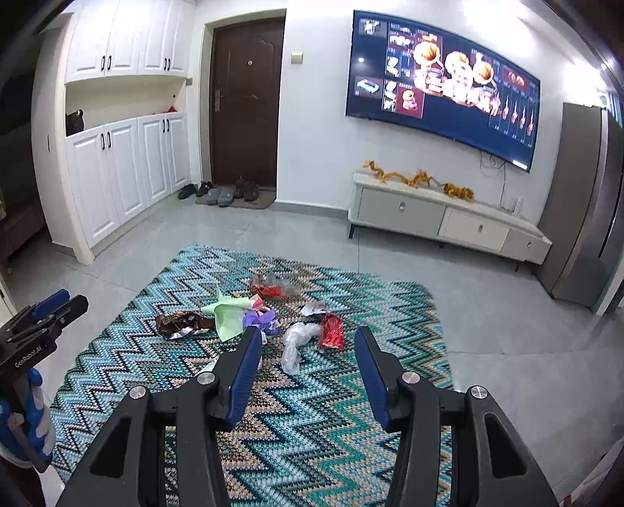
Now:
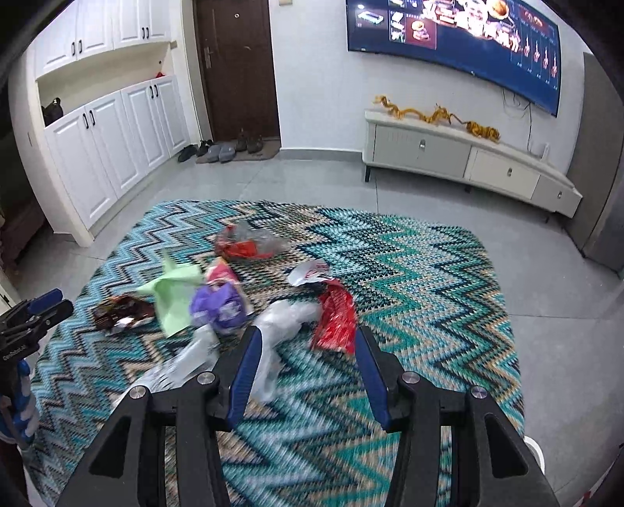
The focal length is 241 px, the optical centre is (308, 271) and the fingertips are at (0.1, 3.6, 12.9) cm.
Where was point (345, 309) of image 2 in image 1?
[337, 328]
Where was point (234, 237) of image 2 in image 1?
[264, 282]
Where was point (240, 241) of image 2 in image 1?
[270, 285]
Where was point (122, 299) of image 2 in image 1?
[185, 314]
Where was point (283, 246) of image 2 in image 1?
[296, 291]
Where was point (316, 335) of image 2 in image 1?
[320, 342]
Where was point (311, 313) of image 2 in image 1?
[317, 330]
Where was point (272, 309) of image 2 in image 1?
[295, 326]
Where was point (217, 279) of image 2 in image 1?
[259, 307]
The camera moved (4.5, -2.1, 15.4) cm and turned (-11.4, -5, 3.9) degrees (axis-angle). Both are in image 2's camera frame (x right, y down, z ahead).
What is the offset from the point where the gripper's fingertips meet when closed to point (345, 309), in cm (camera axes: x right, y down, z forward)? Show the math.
Same point in image 1: (337, 328)
Lens distortion: small
Without the rotation = (337, 328) rotated by (11.4, 5, -3.9) degrees = (360, 277)
Parallax in y = 277 - 309 = -32 px
Pixels from centre = 277 - 271 = 6 px
Depth = (focal length * move down - pixels from centre * move ahead) / parallax = (241 * (-2.1) - 6 * 15.4) / (-32) = (-506.1 - 92.4) / (-32) = -598.5 / (-32) = 18.7 cm
Right of the camera = (x - centre x) * depth / focal length = (345 - 308) * 18.7 / 241 = 2.9 cm
Down from the camera = (y - centre y) * depth / focal length = (309 - 271) * 18.7 / 241 = 2.9 cm
From the fingertips = (right, down, depth) - fingertips = (2.9, 2.9, 18.7) - (0.1, 3.6, 12.9) = (2.8, -0.7, 5.8) cm
Between the fingers? no
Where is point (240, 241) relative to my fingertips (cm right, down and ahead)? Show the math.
Same point in image 1: (270, 285)
Lens distortion: small
Without the rotation = (270, 285) rotated by (11.4, 5, -3.9) degrees = (291, 239)
Parallax in x = 291 - 240 = 51 px
Pixels from centre = 291 - 308 = -17 px
Depth = (focal length * move right - pixels from centre * move ahead) / parallax = (241 * 4.5 - (-17) * 15.4) / 51 = (1084.5 - (-261.8)) / 51 = 1346.3 / 51 = 26.4 cm
Right of the camera: about -7.7 cm
Down from the camera: about -3.4 cm
From the fingertips = (right, down, depth) - fingertips = (-7.7, -3.4, 26.4) - (0.1, 3.6, 12.9) = (-7.8, -7.0, 13.5) cm
Between the fingers? no
